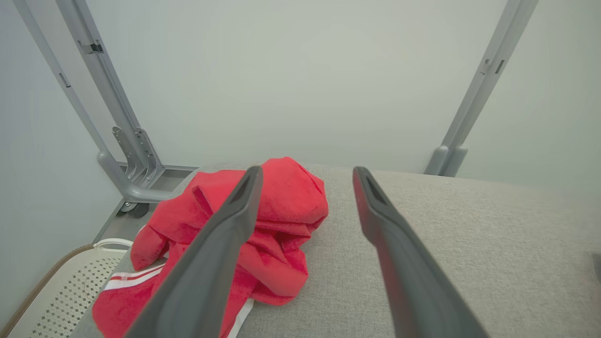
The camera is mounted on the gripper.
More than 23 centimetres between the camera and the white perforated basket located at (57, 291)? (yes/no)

yes

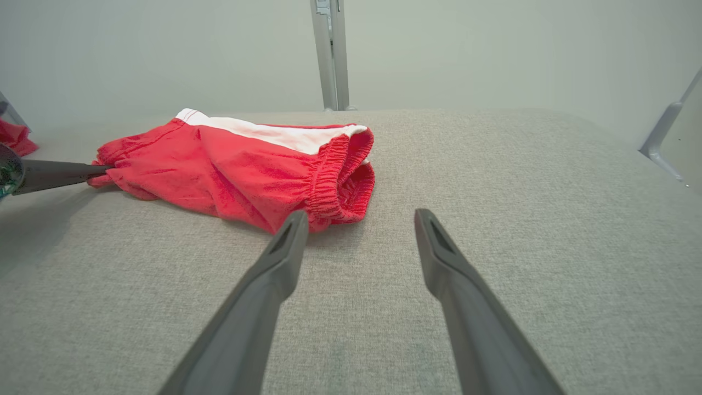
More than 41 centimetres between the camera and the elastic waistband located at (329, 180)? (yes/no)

no

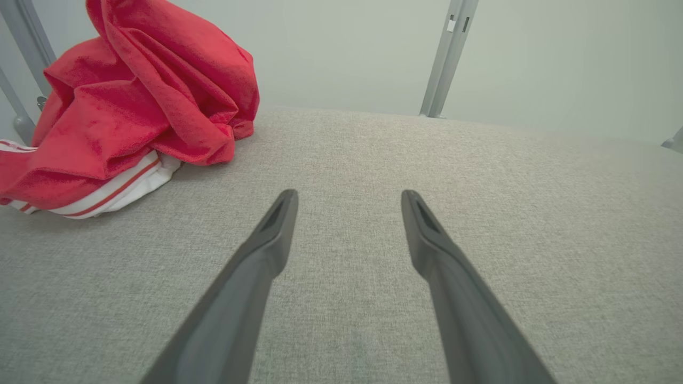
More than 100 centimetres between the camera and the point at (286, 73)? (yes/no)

no

